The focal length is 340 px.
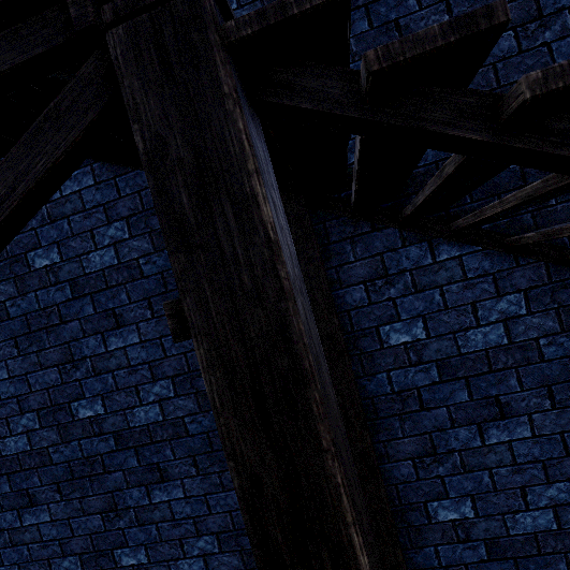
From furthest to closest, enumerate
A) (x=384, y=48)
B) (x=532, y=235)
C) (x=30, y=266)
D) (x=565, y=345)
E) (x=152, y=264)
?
(x=30, y=266) → (x=152, y=264) → (x=565, y=345) → (x=532, y=235) → (x=384, y=48)

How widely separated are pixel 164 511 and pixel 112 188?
304cm

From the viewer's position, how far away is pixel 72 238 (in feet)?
10.7

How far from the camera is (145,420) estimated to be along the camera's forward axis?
10.4ft

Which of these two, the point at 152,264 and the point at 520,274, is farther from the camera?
the point at 152,264

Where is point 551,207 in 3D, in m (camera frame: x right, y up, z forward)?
(1.97, 0.56, 2.54)

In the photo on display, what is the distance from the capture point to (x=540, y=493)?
259 centimetres

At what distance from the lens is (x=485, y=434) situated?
265cm

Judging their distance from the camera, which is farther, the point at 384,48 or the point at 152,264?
the point at 152,264

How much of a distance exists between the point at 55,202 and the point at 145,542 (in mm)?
3340

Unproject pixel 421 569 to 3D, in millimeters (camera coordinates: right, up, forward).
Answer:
(1140, -2380, 2760)

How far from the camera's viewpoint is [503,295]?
2.61m

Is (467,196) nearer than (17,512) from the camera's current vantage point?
Yes

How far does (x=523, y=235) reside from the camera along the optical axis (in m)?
2.29

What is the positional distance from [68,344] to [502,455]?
3.92 m

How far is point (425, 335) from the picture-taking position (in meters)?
2.72

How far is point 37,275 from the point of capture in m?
3.33

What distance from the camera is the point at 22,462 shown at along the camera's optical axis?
3420mm

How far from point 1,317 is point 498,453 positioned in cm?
466

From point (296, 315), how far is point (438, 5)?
9.78 feet

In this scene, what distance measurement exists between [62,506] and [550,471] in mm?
4397

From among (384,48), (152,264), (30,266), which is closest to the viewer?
(384,48)

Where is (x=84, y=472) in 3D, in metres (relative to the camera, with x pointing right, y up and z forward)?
(-1.96, -1.84, 3.30)
